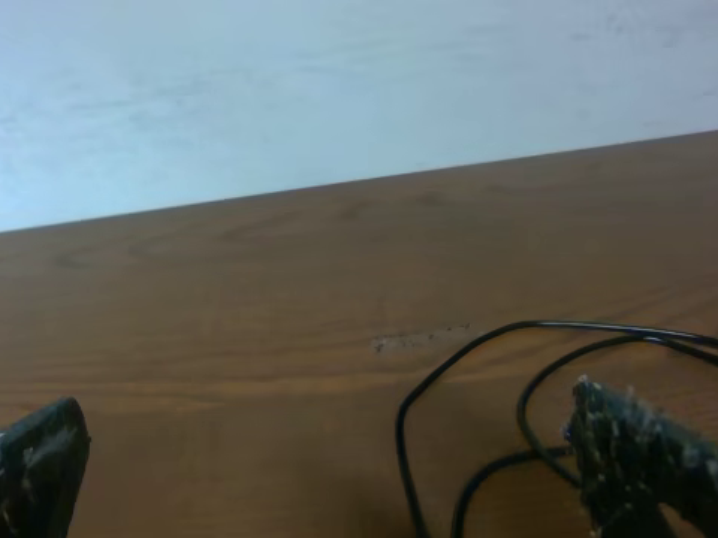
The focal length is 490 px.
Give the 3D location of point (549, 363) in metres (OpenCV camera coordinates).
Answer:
(0.123, 0.062, 0.328)

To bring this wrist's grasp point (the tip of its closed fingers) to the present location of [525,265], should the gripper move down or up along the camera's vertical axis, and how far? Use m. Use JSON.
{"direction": "up", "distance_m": 0.038}

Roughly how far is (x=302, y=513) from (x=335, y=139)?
1.435 ft

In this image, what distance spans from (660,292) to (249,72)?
45.1cm

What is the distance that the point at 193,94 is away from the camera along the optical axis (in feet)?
1.786

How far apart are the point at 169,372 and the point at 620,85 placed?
1.888 ft

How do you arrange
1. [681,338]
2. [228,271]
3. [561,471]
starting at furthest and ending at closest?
[228,271]
[681,338]
[561,471]

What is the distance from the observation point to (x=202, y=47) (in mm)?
520

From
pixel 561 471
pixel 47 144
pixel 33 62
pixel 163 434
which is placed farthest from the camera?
pixel 47 144

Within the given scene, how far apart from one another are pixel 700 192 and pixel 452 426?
384 millimetres

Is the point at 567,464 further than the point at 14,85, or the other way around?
the point at 14,85

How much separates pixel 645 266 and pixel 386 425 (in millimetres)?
256

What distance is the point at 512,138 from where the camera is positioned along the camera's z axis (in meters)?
0.605

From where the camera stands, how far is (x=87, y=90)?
532mm

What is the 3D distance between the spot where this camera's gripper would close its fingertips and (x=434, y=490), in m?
0.191

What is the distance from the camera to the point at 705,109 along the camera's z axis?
1.989 feet

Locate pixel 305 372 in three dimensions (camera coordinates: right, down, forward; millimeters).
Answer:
(-38, 73, 342)

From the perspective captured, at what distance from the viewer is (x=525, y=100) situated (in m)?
0.582

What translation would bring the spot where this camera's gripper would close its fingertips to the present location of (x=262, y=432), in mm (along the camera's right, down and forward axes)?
(-52, 69, 207)

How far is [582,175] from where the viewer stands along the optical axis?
1.832 feet

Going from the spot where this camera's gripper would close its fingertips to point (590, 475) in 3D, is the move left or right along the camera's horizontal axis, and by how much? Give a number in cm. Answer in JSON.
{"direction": "right", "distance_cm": 5.1}

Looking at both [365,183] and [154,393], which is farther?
[365,183]

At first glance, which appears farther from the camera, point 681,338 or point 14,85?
point 14,85

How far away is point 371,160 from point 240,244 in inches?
7.91

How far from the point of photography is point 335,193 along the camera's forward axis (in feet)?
1.949

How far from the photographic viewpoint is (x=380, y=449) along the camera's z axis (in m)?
0.284

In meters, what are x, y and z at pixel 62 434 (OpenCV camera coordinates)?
(-0.053, 0.029, 0.081)
